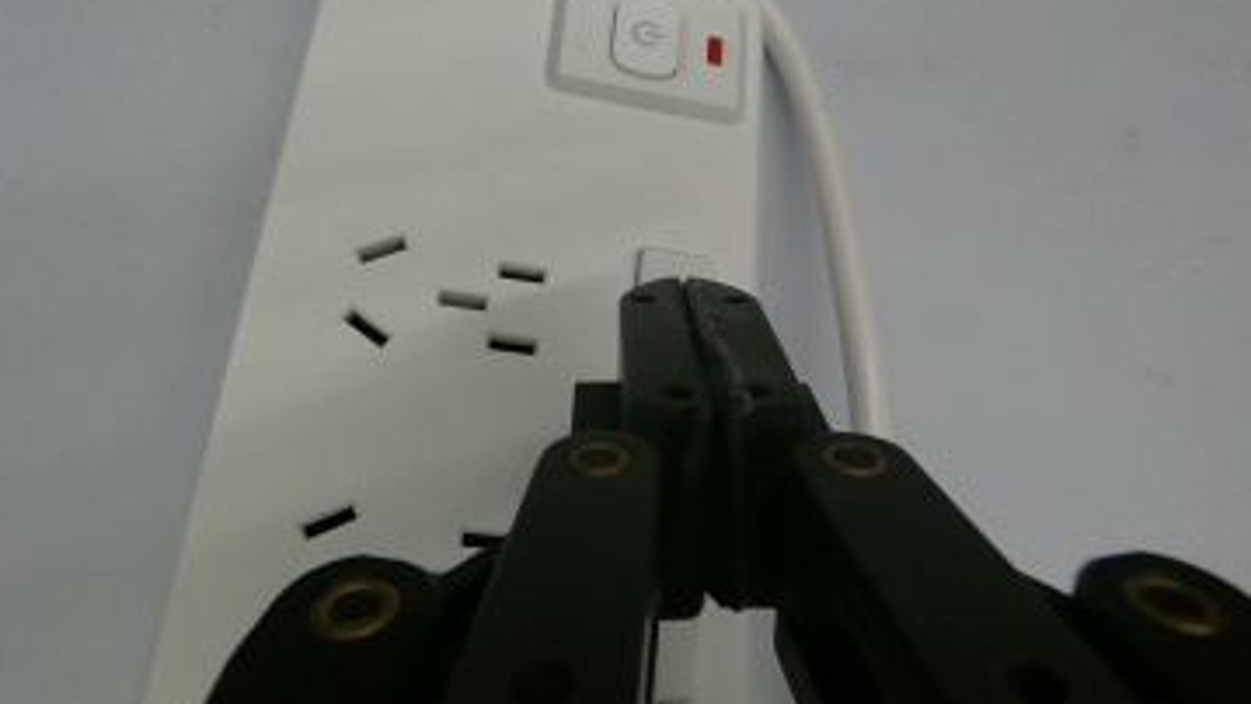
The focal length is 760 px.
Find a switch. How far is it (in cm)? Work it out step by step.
Pixel: (649, 15)
Edges: (616, 32), (681, 41)
Size in the image = sqrt((681 - 616)**2 + (41 - 32)**2) = 66 px
True size ~ 1.3 cm
Distance = focal length * true size / size in the image = 760 * 1.3 / 66 = 15.0 cm
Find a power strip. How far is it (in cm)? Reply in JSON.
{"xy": [513, 172], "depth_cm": 13.4}
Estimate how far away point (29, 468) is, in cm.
12.7
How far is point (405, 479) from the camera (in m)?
0.12
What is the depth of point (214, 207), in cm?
14.5
